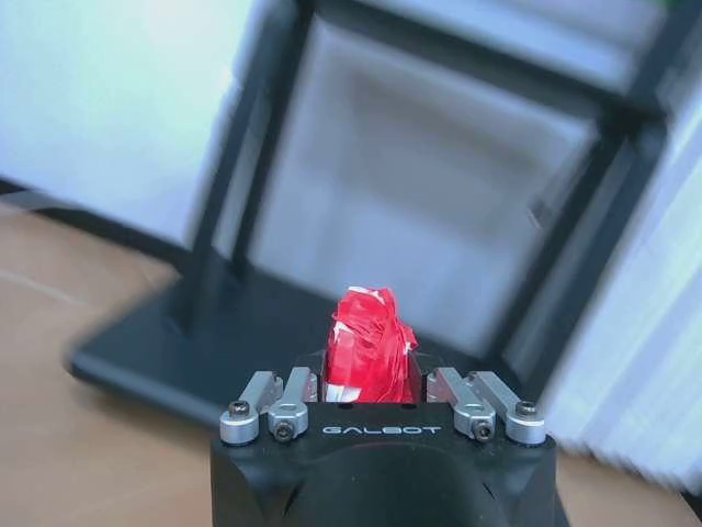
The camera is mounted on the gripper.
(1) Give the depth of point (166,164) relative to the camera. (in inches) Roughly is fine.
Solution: about 34 in
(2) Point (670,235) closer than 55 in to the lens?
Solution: yes
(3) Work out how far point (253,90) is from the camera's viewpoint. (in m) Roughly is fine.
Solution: about 0.54 m
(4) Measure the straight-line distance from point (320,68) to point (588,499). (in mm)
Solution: about 887 mm
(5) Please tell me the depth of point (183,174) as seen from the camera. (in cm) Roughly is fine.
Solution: about 87 cm
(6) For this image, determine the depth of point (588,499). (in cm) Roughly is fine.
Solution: about 72 cm
